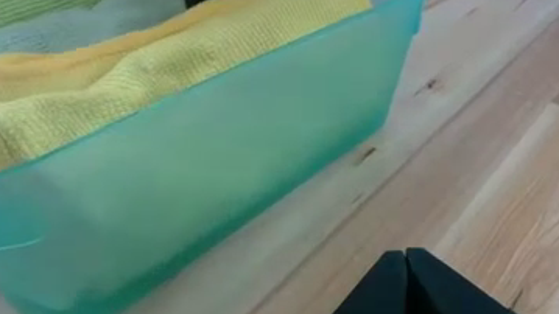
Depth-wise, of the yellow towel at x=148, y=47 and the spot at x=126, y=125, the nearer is the spot at x=126, y=125.
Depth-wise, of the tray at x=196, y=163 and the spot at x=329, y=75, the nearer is the tray at x=196, y=163.
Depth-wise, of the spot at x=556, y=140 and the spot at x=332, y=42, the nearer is the spot at x=332, y=42.
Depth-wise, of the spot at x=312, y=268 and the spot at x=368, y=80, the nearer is the spot at x=312, y=268.
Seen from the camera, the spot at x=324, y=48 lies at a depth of 0.17 m.
